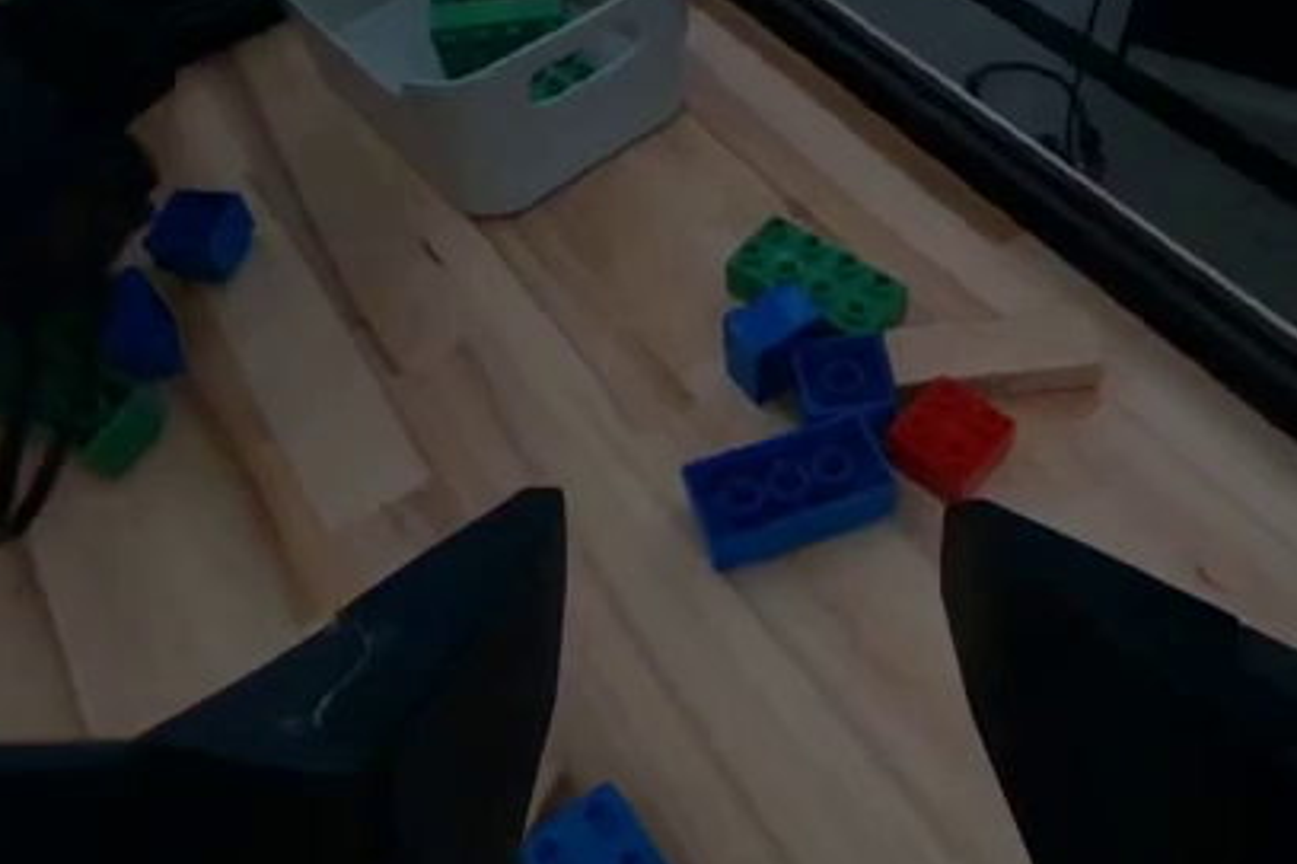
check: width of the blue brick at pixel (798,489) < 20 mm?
no
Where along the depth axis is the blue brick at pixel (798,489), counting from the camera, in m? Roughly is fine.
around 0.34 m
